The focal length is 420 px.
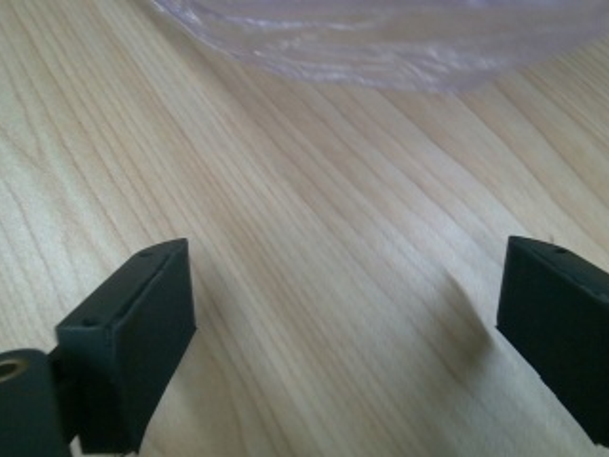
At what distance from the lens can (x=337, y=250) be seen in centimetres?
10.9

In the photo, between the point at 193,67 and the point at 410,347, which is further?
the point at 193,67

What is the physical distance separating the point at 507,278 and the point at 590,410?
28 mm

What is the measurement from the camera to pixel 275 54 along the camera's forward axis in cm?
13.3

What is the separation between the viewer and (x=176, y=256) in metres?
0.08

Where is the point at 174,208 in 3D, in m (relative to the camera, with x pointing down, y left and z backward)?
(-0.005, 0.035, -0.111)

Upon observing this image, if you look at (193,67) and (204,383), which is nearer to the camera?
(204,383)

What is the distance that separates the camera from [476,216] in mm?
115

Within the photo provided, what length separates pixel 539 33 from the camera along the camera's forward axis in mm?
143

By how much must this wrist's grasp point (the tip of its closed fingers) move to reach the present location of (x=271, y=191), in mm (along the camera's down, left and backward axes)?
(-17, 19, -2)

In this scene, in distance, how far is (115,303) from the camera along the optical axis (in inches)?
2.50

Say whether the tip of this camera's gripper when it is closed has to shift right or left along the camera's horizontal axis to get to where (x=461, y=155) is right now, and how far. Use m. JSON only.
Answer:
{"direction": "right", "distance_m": 0.037}

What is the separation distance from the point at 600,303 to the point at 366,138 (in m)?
0.08

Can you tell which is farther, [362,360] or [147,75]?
[147,75]

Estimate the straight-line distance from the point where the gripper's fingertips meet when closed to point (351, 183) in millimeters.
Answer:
20

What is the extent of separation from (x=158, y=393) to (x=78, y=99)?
0.306 feet

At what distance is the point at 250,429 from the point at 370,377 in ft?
0.10

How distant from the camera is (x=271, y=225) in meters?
0.11

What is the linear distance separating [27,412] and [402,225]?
3.54 inches

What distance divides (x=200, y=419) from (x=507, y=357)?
0.245 feet

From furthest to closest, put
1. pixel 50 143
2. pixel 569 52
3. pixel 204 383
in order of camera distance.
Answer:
pixel 569 52, pixel 50 143, pixel 204 383

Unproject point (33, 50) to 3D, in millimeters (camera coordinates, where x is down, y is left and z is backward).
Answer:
(-55, 84, -128)

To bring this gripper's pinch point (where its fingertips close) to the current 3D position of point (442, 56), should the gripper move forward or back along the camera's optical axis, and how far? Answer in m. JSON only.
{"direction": "forward", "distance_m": 0.023}

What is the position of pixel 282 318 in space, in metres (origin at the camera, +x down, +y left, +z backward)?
(0.022, 0.005, -0.102)

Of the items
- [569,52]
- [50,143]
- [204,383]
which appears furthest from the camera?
[569,52]

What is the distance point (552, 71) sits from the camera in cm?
13.7

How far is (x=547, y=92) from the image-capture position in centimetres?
13.4
